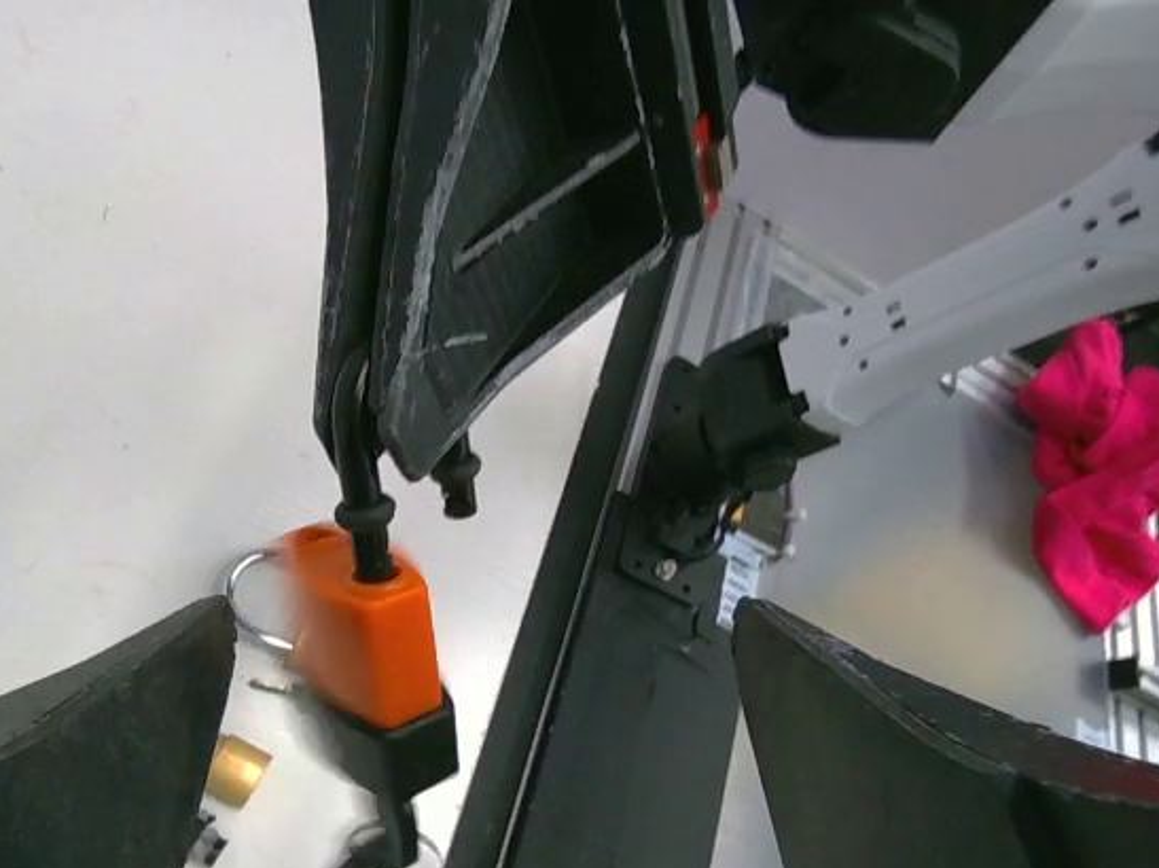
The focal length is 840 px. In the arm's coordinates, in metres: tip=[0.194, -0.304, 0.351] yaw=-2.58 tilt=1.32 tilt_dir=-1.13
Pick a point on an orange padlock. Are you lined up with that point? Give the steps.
Orange padlock: pixel (363, 636)
Going straight down, the gripper lands at: (236, 788)
Error right in the picture ≈ -0.020 m (measured in the arm's xy plane; from this camera angle, the point appears right of the landing spot)
Error up in the picture ≈ -0.004 m
Picture right, in the arm's axes = (cos(yaw), sin(yaw)) = (cos(-2.58), sin(-2.58)) = (-0.846, -0.533)
Picture up, in the arm's axes = (-sin(yaw), cos(yaw)) = (0.533, -0.846)
Move = error right · picture right + error up · picture up = -0.020 · (-0.846, -0.533) + (-0.004) · (0.533, -0.846) = (0.015, 0.014) m
Target = tip + move = (0.194, -0.304) + (0.015, 0.014) = (0.209, -0.290) m
Length of the move = √(0.015² + 0.014²) = 0.021 m
Lined up (within 0.02 m)? 0.021 ≥ 0.02, so no
